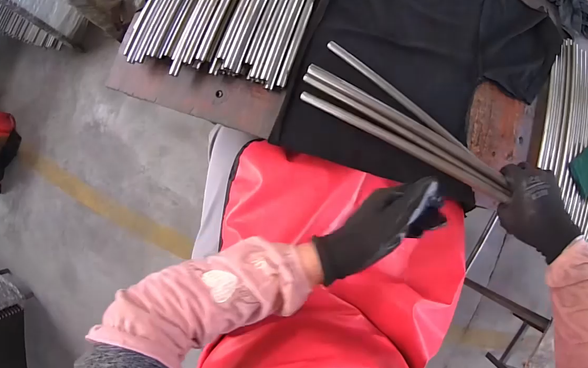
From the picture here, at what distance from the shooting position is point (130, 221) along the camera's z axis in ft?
3.747

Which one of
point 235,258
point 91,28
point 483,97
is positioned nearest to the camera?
point 235,258

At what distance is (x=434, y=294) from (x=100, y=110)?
132.4cm

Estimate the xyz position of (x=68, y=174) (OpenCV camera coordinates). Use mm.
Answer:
(-947, -10, 1107)

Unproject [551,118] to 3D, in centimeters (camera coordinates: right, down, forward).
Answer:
(44.0, -10.0, 41.4)

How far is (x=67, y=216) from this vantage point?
1118mm

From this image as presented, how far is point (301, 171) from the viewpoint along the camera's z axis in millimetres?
486

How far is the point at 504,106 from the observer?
0.422 meters

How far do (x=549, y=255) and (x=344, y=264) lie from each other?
0.242 metres

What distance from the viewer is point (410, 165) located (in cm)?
43.0

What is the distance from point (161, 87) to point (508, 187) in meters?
0.490

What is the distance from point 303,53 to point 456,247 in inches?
15.70

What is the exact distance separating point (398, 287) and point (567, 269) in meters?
0.254

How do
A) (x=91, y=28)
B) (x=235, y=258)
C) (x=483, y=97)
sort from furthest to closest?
1. (x=91, y=28)
2. (x=483, y=97)
3. (x=235, y=258)

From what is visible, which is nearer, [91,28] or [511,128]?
[511,128]

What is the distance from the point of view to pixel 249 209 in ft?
1.550

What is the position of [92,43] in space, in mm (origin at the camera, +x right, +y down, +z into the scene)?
(-933, -598, 1151)

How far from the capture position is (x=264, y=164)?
1.618 feet

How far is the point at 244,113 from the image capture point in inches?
16.77

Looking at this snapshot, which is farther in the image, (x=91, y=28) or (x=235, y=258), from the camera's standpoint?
(x=91, y=28)

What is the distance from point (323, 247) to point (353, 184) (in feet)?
0.678

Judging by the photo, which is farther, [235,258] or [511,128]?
[511,128]

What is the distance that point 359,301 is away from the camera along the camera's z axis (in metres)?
0.452
